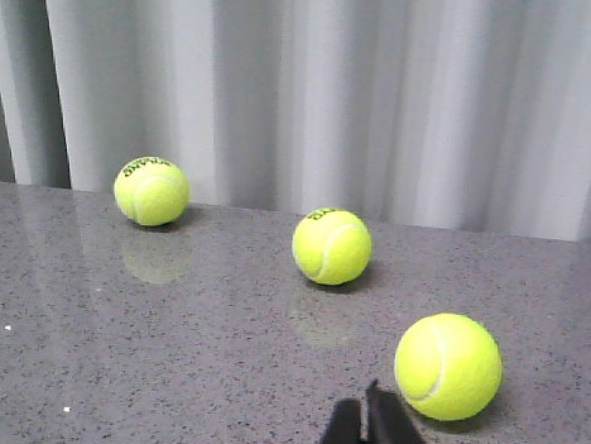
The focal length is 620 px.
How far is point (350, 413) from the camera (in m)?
0.104
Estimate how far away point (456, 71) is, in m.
0.610
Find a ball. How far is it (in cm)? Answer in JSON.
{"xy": [446, 356], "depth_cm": 37.0}
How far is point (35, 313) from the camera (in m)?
0.472
